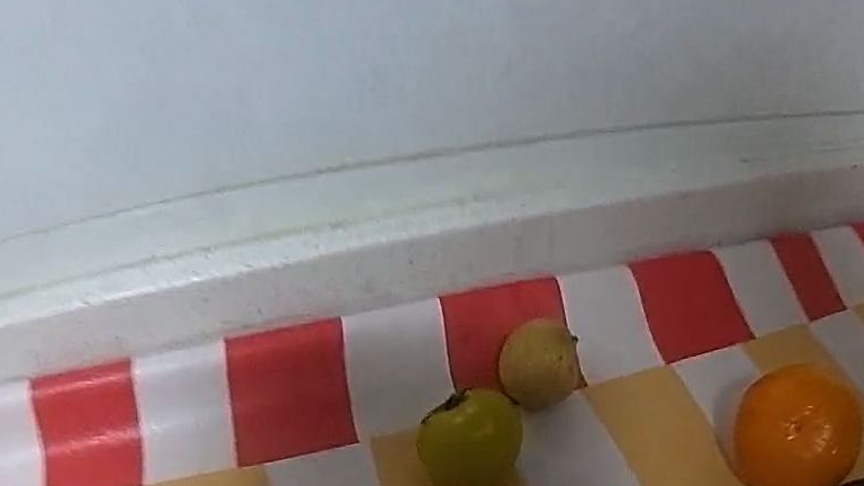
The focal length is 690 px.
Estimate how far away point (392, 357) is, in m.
0.223
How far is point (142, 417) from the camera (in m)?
0.206
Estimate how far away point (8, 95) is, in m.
0.163
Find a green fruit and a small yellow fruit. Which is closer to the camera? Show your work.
Green fruit: pixel (468, 446), depth ~ 18.2 cm
Small yellow fruit: pixel (537, 365), depth ~ 20.5 cm
Comparison: 18.2 < 20.5
Closer: green fruit
